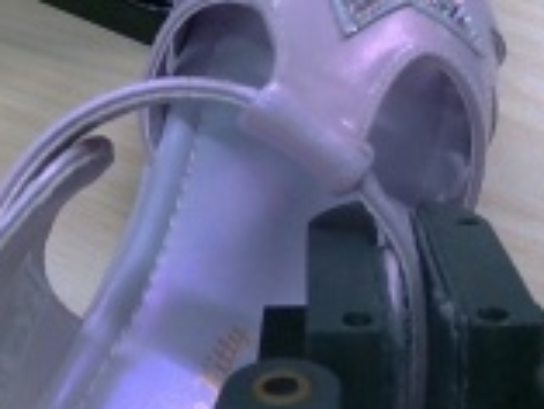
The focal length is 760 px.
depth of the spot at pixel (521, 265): 15.5 cm
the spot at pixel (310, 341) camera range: 7.6 cm
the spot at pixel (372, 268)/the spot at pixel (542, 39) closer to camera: The spot at pixel (372, 268)
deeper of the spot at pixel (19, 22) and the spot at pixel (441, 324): The spot at pixel (19, 22)
